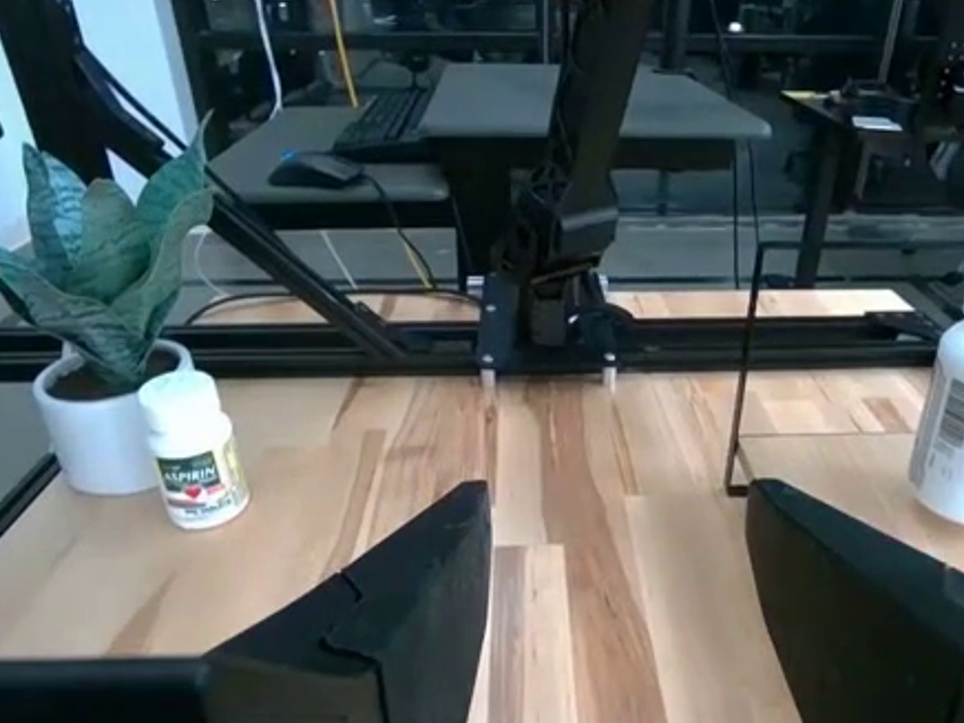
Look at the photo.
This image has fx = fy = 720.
Left/right offset of the green spiky plant with respect to the end effector? Lining my fingers up with the green spiky plant takes a sideways move of 29.7 centimeters to the left.
how far in front of the tool tip is the green spiky plant, along the approach In the gripper's forward direction, the gap from the tips to the green spiky plant measures 33.0 centimeters.
Align with the white cap near x=177, y=396: left or right? In this image, the white cap near x=177, y=396 sits on the gripper's left.
